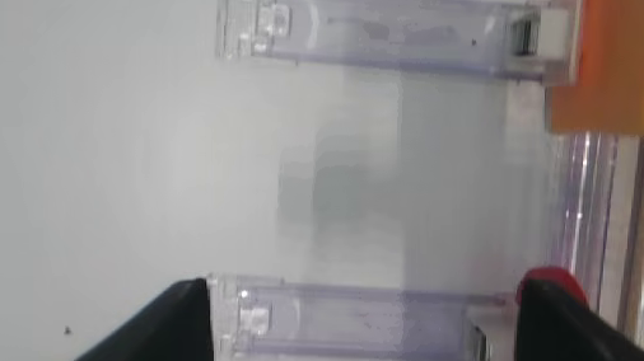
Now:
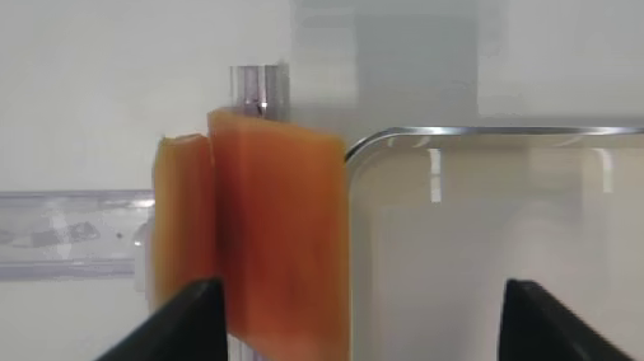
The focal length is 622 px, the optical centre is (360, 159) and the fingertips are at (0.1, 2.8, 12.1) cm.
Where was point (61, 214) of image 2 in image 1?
[431, 15]
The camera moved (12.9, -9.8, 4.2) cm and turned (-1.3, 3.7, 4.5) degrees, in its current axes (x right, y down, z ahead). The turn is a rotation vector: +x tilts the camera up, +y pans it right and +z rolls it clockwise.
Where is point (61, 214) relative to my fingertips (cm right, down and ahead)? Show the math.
Same point in image 1: (431, 15)
Lens distortion: small
Without the rotation = (431, 15) rotated by (1.3, -3.7, -4.5) degrees = (379, -3)
Disparity in x = 379 - 61 = 318 px
Pixels from centre = 379 - 360 = 19 px
Depth = (focal length * move right - pixels from centre * move ahead) / disparity = (622 * 12.9 - 19 * 4.2) / 318 = (8023.8 - 79.8) / 318 = 7944 / 318 = 25.0 cm
Right of the camera = (x - centre x) * depth / focal length = (61 - 360) * 25.0 / 622 = -12.0 cm
Down from the camera = (y - centre y) * depth / focal length = (214 - 159) * 25.0 / 622 = 2.2 cm
From the fingertips = (right, down, depth) - fingertips = (-12.0, 2.2, 25.0) - (0.1, 2.8, 12.1) = (-12.1, -0.6, 12.9) cm
Would the fingertips close on that exact spot? no
